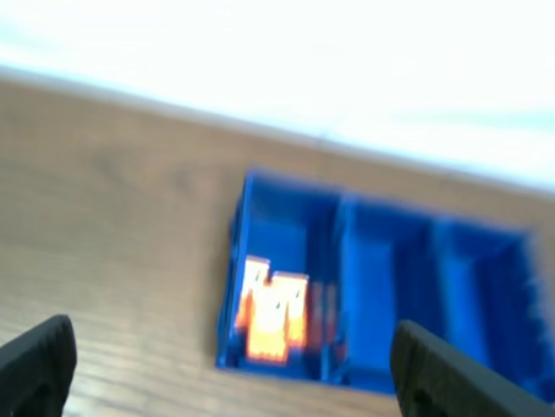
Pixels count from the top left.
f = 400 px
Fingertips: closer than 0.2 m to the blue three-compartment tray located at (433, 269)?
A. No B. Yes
A
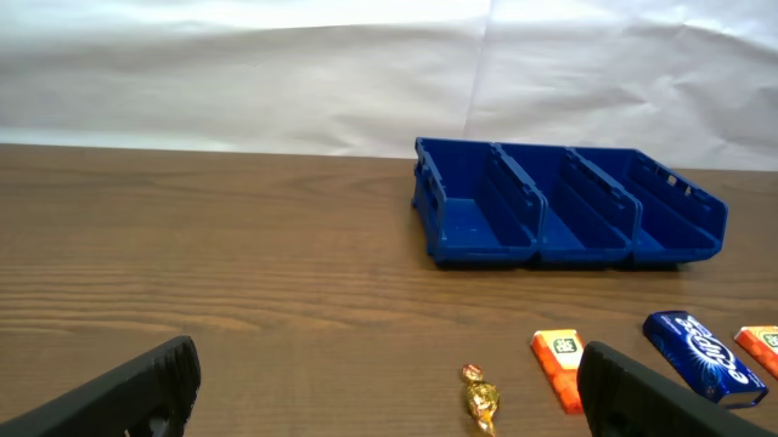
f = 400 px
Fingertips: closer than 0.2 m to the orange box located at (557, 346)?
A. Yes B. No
B
